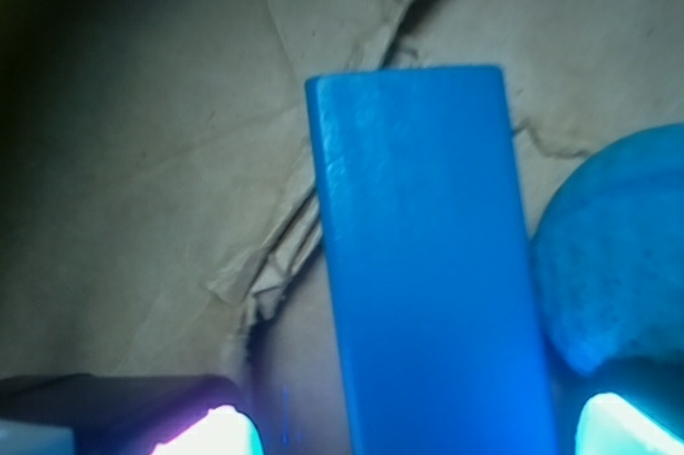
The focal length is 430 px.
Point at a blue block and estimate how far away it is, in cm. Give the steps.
Position in the image: (438, 338)
Edges: (332, 294), (528, 267)
Apparent span = sqrt((528 - 332)**2 + (294 - 267)**2) = 198 px
Real span ~ 2.7 cm
Depth = focal length * real span / apparent span = 430 * 2.7 / 198 = 5.9 cm
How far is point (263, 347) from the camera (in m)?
0.076
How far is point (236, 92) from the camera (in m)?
0.080
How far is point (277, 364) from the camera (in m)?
0.075
